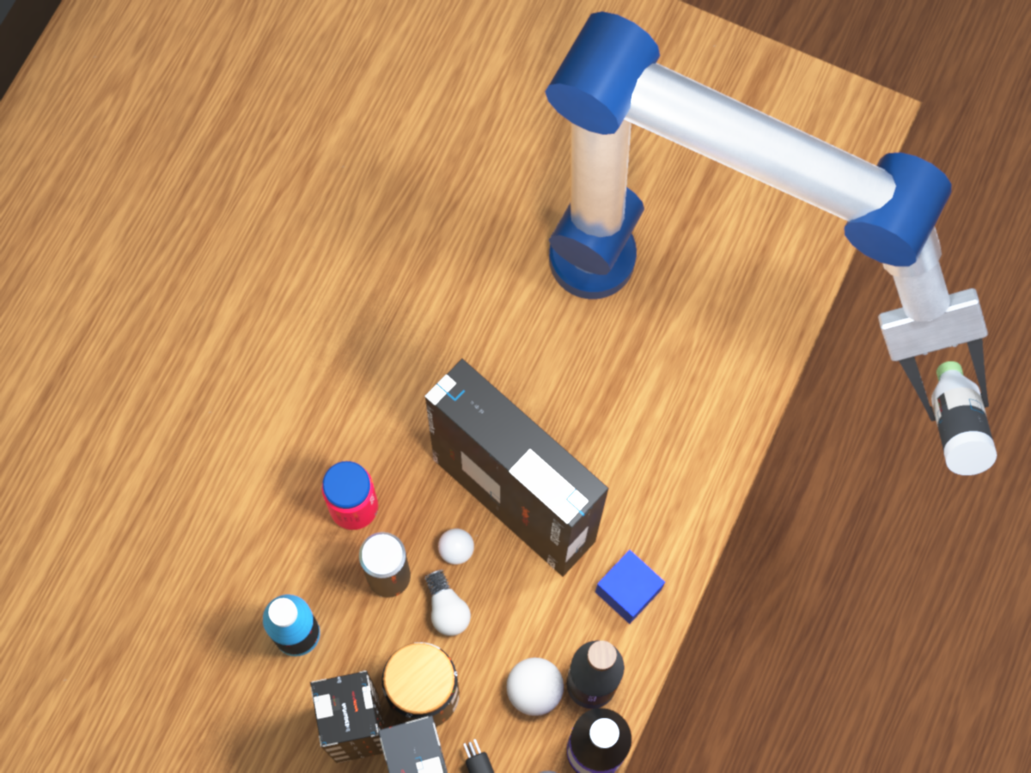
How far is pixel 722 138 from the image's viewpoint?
1.838 meters

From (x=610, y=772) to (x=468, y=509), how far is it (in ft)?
1.204

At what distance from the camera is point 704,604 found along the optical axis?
114.00 inches

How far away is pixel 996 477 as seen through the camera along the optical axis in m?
2.961

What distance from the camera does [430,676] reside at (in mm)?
2012

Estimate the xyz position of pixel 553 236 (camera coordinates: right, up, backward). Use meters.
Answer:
(0.046, 0.180, -2.168)

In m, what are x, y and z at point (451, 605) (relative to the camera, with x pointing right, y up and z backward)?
(-0.075, -0.258, -2.131)

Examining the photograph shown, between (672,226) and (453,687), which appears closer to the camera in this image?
(453,687)

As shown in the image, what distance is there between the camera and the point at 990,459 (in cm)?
209.5

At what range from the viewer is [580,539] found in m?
2.058

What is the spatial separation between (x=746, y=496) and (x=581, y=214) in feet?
1.347

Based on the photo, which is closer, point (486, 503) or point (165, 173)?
point (486, 503)

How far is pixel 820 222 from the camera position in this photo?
2324 millimetres

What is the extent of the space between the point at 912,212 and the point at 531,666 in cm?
67.4

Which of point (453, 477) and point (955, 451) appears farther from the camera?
point (453, 477)

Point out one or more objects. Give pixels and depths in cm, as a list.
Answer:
- jar (421, 684): 201.0 cm
- box (514, 467): 193.8 cm

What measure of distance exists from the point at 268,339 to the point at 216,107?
0.329m

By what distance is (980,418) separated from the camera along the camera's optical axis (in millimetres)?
2104
